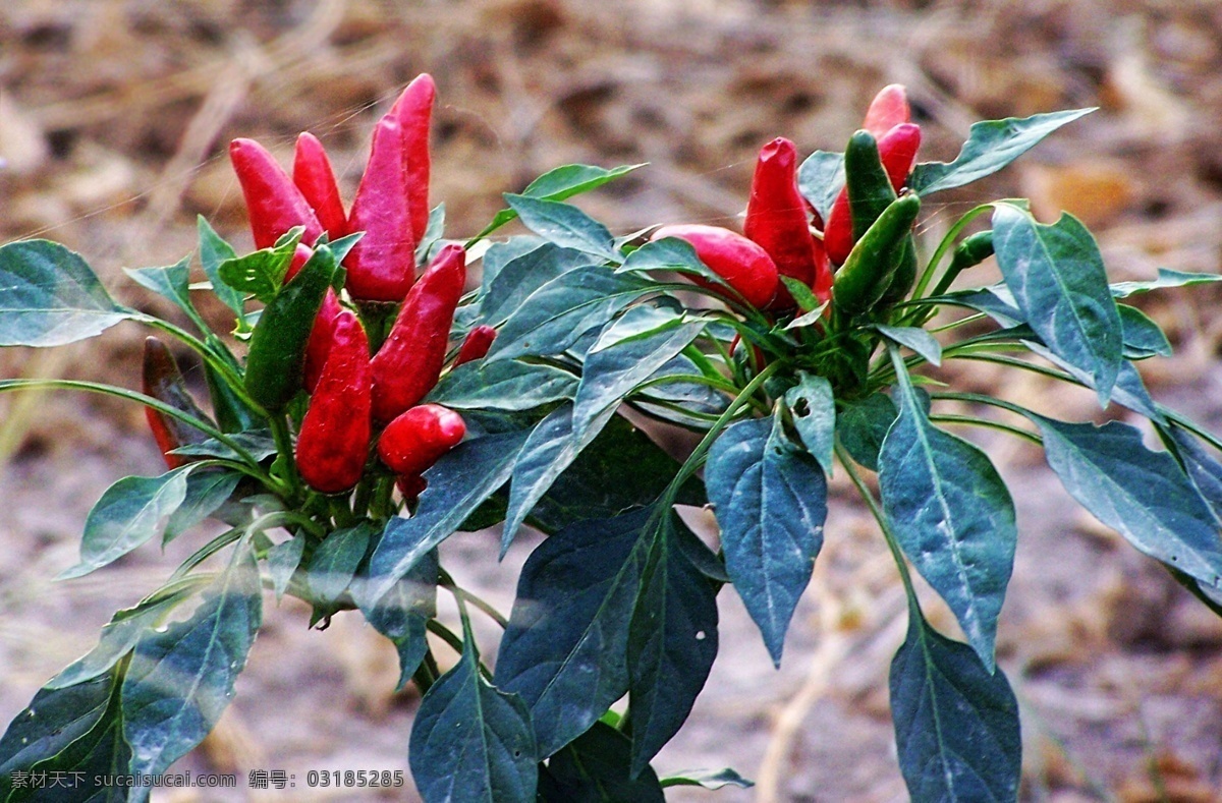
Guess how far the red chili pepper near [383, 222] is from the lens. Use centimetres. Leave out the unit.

44

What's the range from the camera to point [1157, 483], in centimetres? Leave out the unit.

40

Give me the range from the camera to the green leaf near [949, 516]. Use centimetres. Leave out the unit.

38

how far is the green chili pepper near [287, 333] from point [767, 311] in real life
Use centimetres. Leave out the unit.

11

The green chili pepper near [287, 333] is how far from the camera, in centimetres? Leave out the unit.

41

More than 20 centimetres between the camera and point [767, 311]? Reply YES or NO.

YES.

